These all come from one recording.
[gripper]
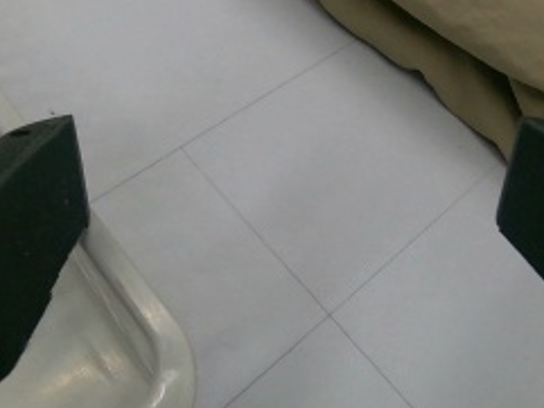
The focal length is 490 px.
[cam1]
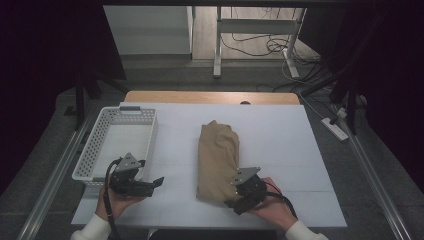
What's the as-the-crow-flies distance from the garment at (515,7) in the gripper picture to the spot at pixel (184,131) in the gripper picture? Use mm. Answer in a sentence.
Between the garment at (515,7) in the gripper picture and the spot at pixel (184,131) in the gripper picture, the distance is 145 mm.
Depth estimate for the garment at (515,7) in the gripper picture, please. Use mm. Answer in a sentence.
The distance from the camera to the garment at (515,7) in the gripper picture comes out to 194 mm.
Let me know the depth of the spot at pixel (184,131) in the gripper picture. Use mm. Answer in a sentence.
The distance from the camera to the spot at pixel (184,131) in the gripper picture comes out to 212 mm.
